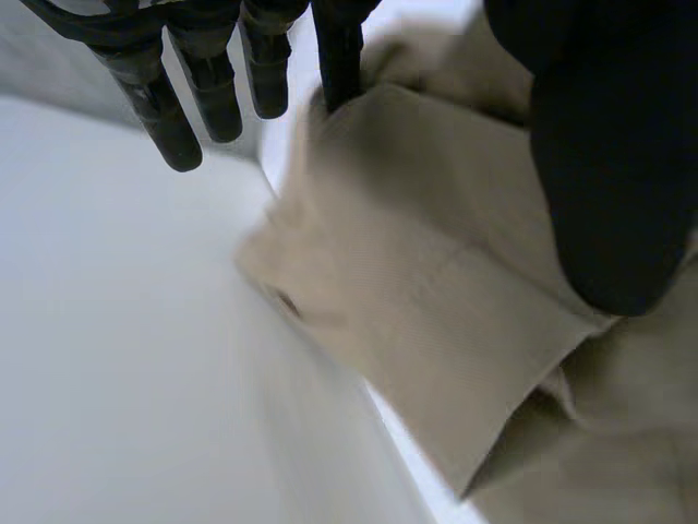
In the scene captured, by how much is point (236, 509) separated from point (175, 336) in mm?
152

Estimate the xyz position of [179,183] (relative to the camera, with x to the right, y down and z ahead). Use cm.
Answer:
(-21.7, -10.4, 54.3)

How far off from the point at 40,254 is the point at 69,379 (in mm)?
133

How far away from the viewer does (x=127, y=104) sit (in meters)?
0.569

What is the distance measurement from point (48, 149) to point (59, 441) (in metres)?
0.354

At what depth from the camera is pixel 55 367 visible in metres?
0.305

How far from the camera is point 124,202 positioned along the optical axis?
0.471 m

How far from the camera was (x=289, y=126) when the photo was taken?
56.4 cm

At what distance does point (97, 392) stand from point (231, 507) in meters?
0.125

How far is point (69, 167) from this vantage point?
1.544ft

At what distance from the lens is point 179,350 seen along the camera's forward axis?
36.1cm

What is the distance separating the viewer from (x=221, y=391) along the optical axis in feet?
1.143

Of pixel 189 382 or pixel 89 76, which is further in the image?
pixel 89 76

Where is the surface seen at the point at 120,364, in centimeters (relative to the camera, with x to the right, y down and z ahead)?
(-17.7, 7.6, 32.8)

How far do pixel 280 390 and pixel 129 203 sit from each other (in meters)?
0.274

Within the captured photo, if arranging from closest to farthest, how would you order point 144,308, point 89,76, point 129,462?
point 129,462
point 144,308
point 89,76

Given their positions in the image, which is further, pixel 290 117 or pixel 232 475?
pixel 290 117

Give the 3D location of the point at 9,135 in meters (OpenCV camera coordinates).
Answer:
(-0.372, -0.142, 0.463)

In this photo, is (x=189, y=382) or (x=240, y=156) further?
(x=240, y=156)

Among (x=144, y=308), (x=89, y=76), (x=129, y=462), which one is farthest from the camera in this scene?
(x=89, y=76)

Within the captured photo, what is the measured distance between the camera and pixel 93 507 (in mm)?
253

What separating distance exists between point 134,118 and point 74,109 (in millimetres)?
70

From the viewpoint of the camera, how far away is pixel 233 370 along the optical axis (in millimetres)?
369
